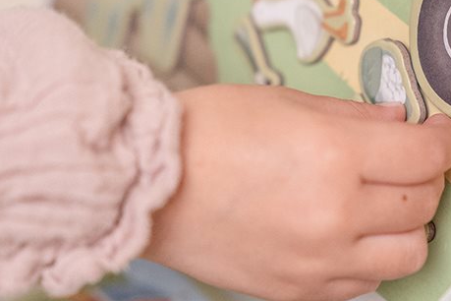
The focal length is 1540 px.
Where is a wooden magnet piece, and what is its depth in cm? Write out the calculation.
Location: (391, 78)
Endpoints: (368, 44), (421, 121)
Size in pixels = √((421 - 368)² + (121 - 44)²) = 93 px
Real size ≈ 2.3 cm
Depth = focal length × real size / size in pixels = 1540 × 2.3 / 93 = 38.1 cm
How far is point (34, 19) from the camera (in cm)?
34.6
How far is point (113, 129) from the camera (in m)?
0.33
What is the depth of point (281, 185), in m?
0.35
